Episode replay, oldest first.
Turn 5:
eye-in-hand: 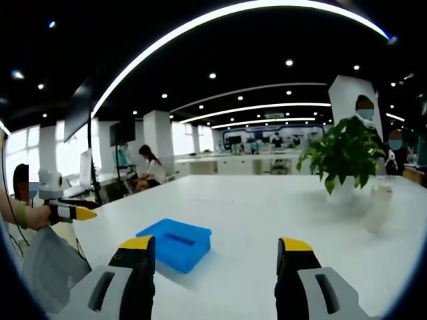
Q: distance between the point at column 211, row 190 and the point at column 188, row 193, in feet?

The distance separating the point at column 211, row 190 and the point at column 188, row 193 is roughly 0.4 ft.

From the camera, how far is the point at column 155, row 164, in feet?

From the lens, the point at column 155, row 164 is about 7.2 ft away.

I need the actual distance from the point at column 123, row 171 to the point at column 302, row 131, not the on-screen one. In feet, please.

The real-world distance between the point at column 123, row 171 and the point at column 302, row 131 is approximately 18.5 ft.

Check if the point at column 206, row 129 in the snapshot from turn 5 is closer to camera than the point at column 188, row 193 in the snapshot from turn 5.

no

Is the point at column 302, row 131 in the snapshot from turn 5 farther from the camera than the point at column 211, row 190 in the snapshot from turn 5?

yes

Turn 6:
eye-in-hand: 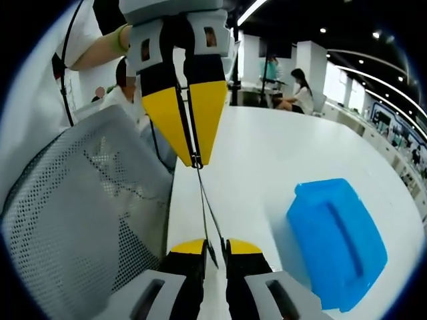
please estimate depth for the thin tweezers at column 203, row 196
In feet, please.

The thin tweezers at column 203, row 196 are at a depth of 0.7 ft.

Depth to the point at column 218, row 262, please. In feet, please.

From the viewpoint of this photo, the point at column 218, row 262 is 0.4 ft away.

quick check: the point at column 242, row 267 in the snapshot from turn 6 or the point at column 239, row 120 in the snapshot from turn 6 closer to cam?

Between the point at column 239, row 120 in the snapshot from turn 6 and the point at column 242, row 267 in the snapshot from turn 6, the nearer to the camera turns out to be the point at column 242, row 267 in the snapshot from turn 6.

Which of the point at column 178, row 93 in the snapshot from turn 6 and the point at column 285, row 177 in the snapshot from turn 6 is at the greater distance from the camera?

Seen from the camera, of the point at column 178, row 93 in the snapshot from turn 6 and the point at column 285, row 177 in the snapshot from turn 6 the further one is the point at column 285, row 177 in the snapshot from turn 6.

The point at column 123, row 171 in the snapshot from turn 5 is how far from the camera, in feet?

The z-distance from the camera to the point at column 123, row 171 in the snapshot from turn 5 is 6.8 ft.

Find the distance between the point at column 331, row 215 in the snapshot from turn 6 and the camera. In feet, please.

The camera sees the point at column 331, row 215 in the snapshot from turn 6 at a depth of 0.5 ft.

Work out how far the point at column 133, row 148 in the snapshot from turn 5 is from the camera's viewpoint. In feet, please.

The picture puts the point at column 133, row 148 in the snapshot from turn 5 at a depth of 13.6 ft.

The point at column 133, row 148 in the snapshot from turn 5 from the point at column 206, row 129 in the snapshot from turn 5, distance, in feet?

The point at column 133, row 148 in the snapshot from turn 5 and the point at column 206, row 129 in the snapshot from turn 5 are 9.6 ft apart.

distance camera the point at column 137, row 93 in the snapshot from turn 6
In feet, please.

Along the camera's viewing axis, the point at column 137, row 93 in the snapshot from turn 6 is 2.3 ft out.

